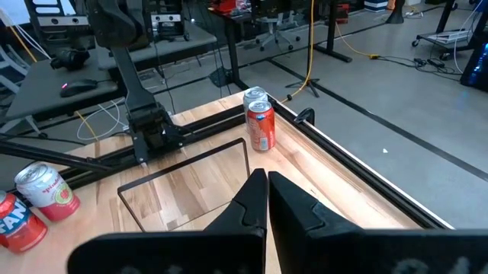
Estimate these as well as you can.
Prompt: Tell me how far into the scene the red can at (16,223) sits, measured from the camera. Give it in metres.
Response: 0.448 m

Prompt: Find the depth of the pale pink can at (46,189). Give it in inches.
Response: 19.0 in

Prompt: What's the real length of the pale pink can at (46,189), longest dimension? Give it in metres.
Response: 0.131 m

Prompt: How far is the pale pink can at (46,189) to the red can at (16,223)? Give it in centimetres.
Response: 7.0 cm

